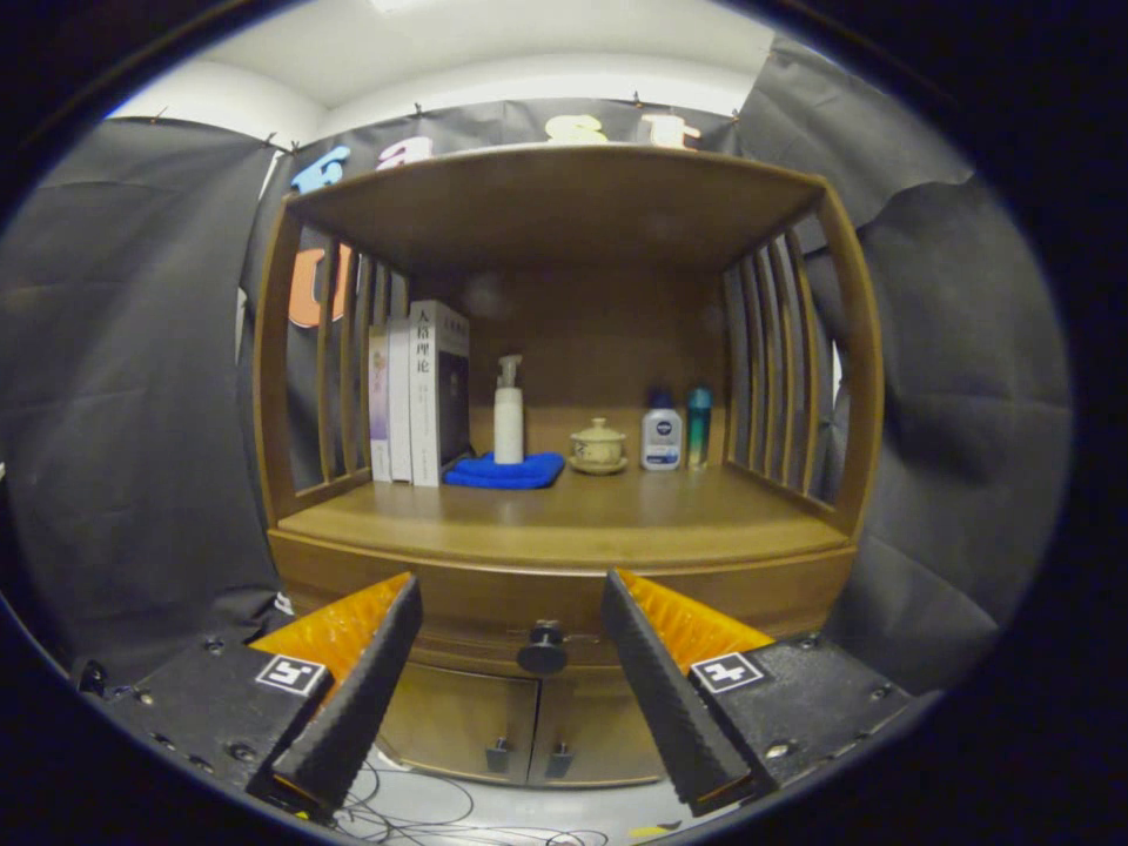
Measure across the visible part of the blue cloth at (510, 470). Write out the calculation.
Actual size ≈ 14.8 cm
Edge pixels: (446, 472), (560, 470)
Size in the image = √((560 − 446)² + (472 − 470)²) = 114 px
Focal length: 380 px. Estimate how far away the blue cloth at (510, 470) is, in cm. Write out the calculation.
Distance from the camera = focal length × actual size / size in the image = 380 × 14.8 / 114 = 49.3 cm
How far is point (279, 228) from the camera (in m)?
0.270
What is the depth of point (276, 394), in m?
0.307
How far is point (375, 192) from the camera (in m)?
0.281
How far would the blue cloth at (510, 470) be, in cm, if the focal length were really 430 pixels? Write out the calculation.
Distance from the camera = focal length × actual size / size in the image = 430 × 14.8 / 114 = 55.8 cm
